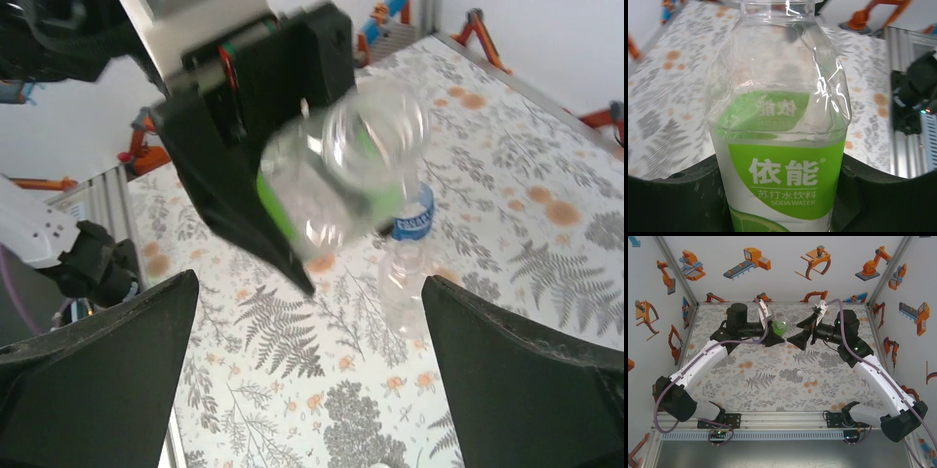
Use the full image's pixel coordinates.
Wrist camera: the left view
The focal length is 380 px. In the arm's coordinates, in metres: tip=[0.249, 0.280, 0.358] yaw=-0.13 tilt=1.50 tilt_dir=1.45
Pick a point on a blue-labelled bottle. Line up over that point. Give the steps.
Blue-labelled bottle: at (415, 223)
Going straight down, the gripper lands at: (373, 430)
Error right in the picture ~ 0.072 m
Error up in the picture ~ 0.193 m
Picture right, in the arm's axes = (cos(yaw), sin(yaw)) = (cos(-0.13), sin(-0.13)) = (0.992, -0.130)
Picture up, in the arm's axes = (-sin(yaw), cos(yaw)) = (0.130, 0.992)
Move = error right * picture right + error up * picture up = 0.072 * (0.992, -0.130) + 0.193 * (0.130, 0.992) = (0.097, 0.182) m
Goal = tip + move = (0.249, 0.280) + (0.097, 0.182) = (0.346, 0.462) m
Distance to move = sqrt(0.097**2 + 0.182**2) = 0.206 m
Already lined up (within 0.02 m)? 0.206 >= 0.02, so no
